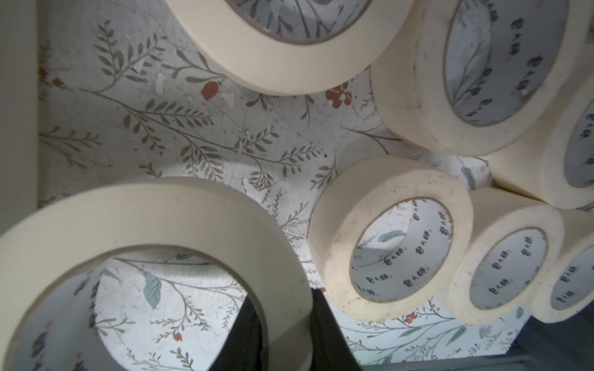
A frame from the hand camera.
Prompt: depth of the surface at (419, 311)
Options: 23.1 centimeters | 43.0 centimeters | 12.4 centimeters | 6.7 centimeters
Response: 23.1 centimeters

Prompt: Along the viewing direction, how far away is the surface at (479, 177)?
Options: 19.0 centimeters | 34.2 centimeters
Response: 19.0 centimeters

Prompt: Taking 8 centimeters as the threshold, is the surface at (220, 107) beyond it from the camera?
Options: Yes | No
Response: Yes

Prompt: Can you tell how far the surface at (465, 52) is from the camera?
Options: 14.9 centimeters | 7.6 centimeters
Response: 14.9 centimeters

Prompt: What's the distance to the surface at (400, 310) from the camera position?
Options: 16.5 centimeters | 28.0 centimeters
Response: 16.5 centimeters

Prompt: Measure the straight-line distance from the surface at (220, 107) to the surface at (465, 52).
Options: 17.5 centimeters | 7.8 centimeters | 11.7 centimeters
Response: 17.5 centimeters

